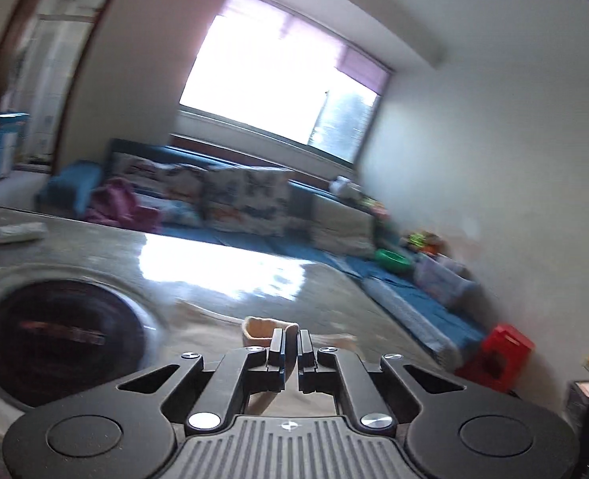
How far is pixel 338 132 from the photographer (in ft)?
10.29

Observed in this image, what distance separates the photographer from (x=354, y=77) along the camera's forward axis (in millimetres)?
2883

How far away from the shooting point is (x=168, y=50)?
154.3 cm

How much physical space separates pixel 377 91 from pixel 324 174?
4.010 feet

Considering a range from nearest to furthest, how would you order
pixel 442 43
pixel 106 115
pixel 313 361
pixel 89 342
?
pixel 313 361 → pixel 89 342 → pixel 106 115 → pixel 442 43

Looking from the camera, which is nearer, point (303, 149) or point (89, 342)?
point (89, 342)

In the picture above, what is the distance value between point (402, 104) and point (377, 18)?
104.7 centimetres

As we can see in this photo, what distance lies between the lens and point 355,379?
0.279 feet

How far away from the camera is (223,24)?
7.081 ft

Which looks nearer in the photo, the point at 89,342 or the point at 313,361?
the point at 313,361

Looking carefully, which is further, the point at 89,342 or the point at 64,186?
the point at 64,186

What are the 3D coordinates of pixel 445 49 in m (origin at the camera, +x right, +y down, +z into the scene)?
(1.567, -2.030, 2.324)

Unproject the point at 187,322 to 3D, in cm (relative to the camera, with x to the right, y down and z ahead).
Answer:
(-14.1, 10.8, 36.0)

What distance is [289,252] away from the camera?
1.85 meters

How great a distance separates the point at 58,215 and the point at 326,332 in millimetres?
1123

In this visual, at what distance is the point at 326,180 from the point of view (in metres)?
2.94

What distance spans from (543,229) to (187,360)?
7.407 feet

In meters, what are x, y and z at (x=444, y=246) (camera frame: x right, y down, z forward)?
(1.234, 0.036, 2.228)

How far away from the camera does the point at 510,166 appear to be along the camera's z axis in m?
1.78

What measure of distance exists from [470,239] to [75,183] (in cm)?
254.4

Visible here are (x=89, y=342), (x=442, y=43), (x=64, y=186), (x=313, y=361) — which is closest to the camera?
(x=313, y=361)

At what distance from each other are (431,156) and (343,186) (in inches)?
35.31

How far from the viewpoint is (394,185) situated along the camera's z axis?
2.80 meters
